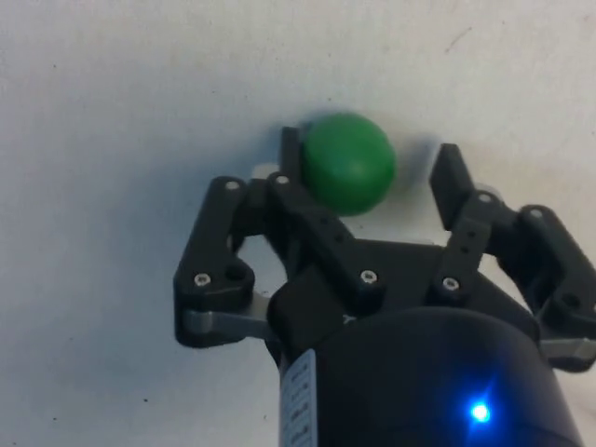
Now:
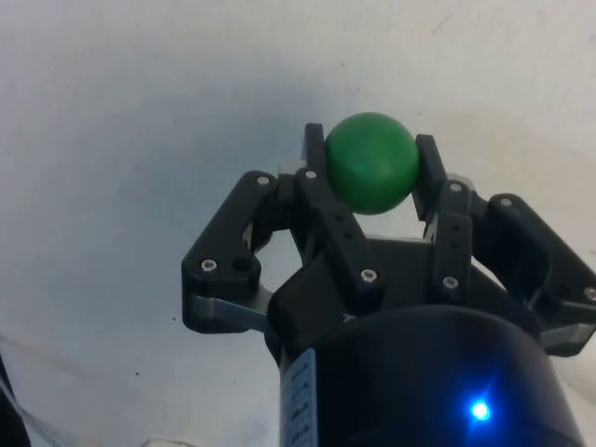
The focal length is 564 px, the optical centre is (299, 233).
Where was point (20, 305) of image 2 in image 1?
out of view
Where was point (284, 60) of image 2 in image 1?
[251, 101]
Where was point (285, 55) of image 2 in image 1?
[252, 94]
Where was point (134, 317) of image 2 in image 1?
[97, 401]
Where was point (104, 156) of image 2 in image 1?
[33, 231]
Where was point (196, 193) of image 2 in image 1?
[155, 263]
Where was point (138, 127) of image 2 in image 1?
[71, 193]
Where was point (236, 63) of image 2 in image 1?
[188, 109]
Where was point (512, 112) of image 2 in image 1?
[547, 144]
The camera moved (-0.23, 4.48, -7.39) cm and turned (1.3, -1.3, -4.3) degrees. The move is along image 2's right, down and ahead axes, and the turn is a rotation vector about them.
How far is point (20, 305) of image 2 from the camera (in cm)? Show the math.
Match in image 1: out of view, so can't triangulate
Estimated depth ≈ 46.2 cm
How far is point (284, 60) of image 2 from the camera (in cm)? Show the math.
Match in image 1: (251, 101)
Lens distortion: small
With the camera's turn undone = (251, 101) rotated by (-1.3, 1.3, 4.3) degrees = (274, 112)
Shift in y = 112 - 60 = 52 px
Pixels from centre = 112 - 233 = -121 px
Depth = (focal length · move down - pixels from centre · move ahead) / shift = (564 · 4.48 - (-121) · (-7.39)) / 52 = (2526.72 - 894.19) / 52 = 1632.53 / 52 = 31.4 cm
